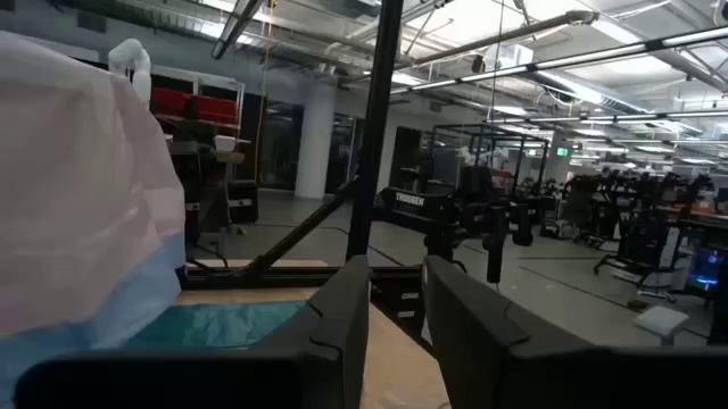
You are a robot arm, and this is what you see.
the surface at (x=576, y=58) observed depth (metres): 3.79
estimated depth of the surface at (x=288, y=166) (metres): 5.45
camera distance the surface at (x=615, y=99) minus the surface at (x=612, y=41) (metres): 0.83
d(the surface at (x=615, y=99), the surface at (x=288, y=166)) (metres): 4.50
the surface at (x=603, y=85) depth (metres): 4.77
